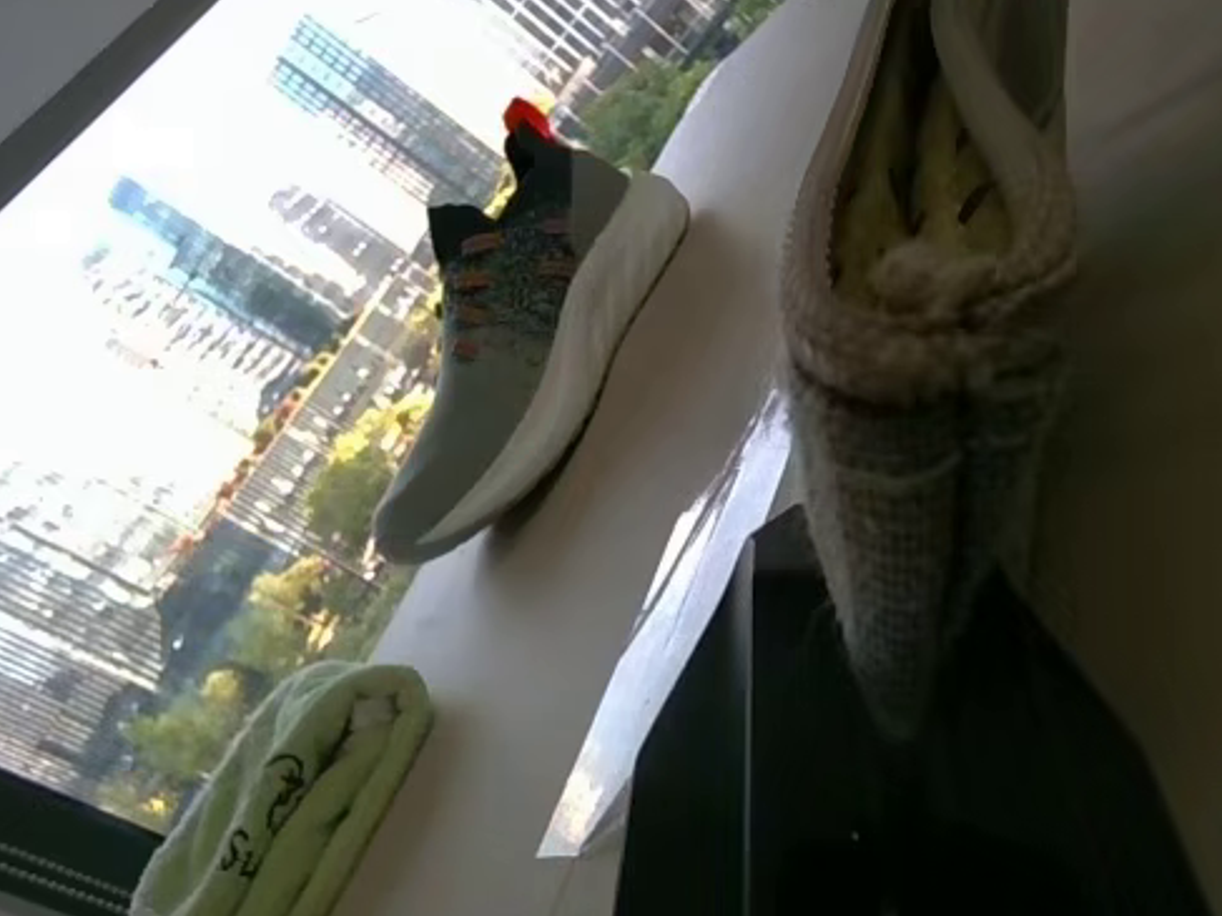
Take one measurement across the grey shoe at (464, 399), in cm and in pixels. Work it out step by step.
Physical size ≈ 22.9 cm
Opposite edges: (384, 555), (591, 156)
Apparent size = √((591 - 384)² + (555 - 156)²) = 449 px
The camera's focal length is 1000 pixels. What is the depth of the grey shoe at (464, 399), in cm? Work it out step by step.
Depth = focal length · physical size / apparent size = 1000 · 22.9 / 449 = 51.0 cm
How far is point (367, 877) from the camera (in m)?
0.37
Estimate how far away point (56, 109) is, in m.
0.61
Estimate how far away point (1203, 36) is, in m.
0.22
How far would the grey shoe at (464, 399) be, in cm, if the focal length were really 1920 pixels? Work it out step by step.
Depth = focal length · physical size / apparent size = 1920 · 22.9 / 449 = 97.9 cm
